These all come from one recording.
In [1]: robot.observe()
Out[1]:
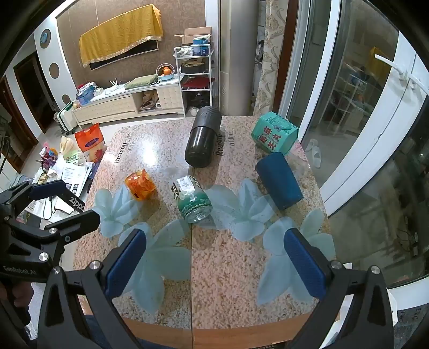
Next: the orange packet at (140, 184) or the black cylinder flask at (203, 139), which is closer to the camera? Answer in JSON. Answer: {"result": "orange packet"}
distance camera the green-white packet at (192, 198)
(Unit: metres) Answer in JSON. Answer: {"result_m": 0.301}
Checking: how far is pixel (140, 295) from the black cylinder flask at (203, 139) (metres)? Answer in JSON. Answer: {"result_m": 0.379}
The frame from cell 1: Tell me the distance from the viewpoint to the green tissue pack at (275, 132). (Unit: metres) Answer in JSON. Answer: {"result_m": 0.367}
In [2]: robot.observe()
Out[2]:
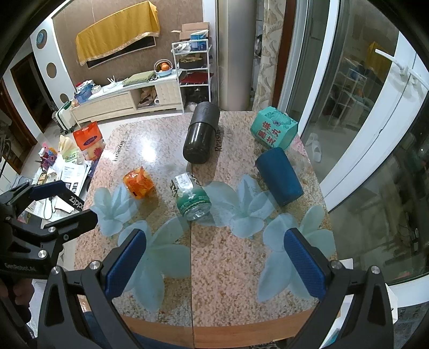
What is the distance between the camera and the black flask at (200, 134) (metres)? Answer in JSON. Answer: {"result_m": 0.378}
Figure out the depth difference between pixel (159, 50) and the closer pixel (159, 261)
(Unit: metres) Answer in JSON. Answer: {"result_m": 1.058}
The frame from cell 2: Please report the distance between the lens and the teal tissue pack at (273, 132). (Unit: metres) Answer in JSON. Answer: {"result_m": 0.362}
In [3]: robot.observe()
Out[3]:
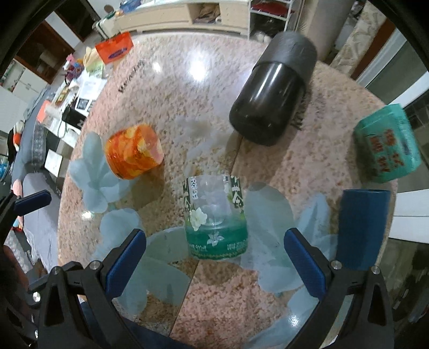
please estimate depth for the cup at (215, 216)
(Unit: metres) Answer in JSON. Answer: {"result_m": 0.142}
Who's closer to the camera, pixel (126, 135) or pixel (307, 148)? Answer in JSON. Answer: {"result": "pixel (126, 135)"}
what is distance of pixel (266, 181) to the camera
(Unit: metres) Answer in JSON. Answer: {"result_m": 0.202}
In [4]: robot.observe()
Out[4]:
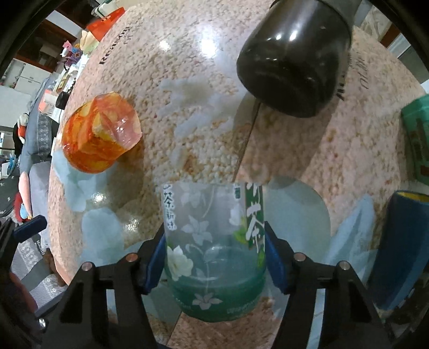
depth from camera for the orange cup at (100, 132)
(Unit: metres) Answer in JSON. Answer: {"result_m": 0.089}
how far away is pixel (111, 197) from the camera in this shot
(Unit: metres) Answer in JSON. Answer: {"result_m": 0.155}
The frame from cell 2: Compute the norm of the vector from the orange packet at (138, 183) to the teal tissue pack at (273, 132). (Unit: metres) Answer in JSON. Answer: {"result_m": 0.328}
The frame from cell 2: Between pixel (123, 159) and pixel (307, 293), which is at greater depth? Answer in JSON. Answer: {"result": "pixel (123, 159)"}
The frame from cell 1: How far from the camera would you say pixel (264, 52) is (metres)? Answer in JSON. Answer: {"result_m": 1.016}
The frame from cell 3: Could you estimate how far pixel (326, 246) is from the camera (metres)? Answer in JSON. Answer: {"result_m": 0.181}
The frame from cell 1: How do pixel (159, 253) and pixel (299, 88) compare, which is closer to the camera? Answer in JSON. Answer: {"result": "pixel (159, 253)"}
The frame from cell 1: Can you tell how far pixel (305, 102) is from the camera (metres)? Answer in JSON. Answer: {"result_m": 1.372}
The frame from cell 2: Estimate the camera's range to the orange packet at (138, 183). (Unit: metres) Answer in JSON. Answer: {"result_m": 0.324}
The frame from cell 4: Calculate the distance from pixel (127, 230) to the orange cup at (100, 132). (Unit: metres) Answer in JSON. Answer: {"result_m": 0.107}
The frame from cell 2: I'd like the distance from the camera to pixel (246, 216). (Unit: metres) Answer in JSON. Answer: {"result_m": 0.343}
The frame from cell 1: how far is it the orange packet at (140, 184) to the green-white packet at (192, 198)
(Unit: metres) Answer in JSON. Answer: {"result_m": 0.124}
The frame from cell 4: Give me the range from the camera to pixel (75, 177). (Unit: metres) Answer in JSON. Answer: {"result_m": 0.170}
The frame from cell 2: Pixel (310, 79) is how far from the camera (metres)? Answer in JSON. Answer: {"result_m": 1.156}
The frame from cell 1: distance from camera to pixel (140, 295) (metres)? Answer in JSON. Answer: {"result_m": 0.252}
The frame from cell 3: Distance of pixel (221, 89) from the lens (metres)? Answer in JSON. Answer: {"result_m": 0.223}
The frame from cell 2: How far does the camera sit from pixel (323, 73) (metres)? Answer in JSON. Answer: {"result_m": 0.635}
